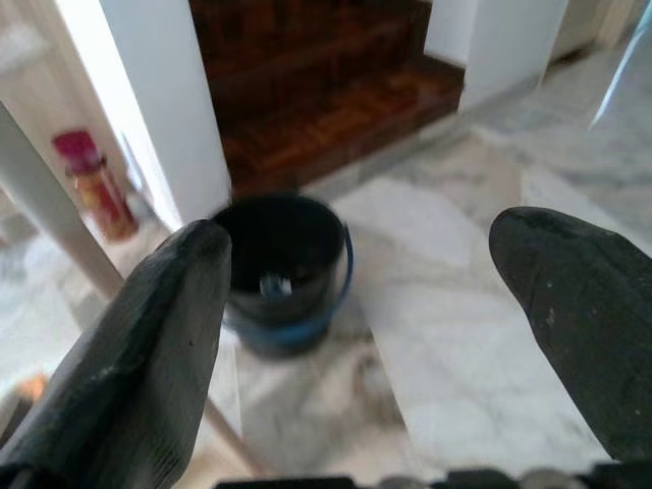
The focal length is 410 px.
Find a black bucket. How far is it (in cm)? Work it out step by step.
Position in the image: (288, 239)
Endpoints: (278, 194), (295, 354)
Size in the image = √((295 - 278)² + (354 - 194)²) = 161 px
Actual size ≈ 34.2 cm
Depth = focal length · actual size / size in the image = 410 · 34.2 / 161 = 87.1 cm
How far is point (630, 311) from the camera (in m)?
0.063
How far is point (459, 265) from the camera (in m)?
1.078
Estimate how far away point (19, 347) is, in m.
0.940
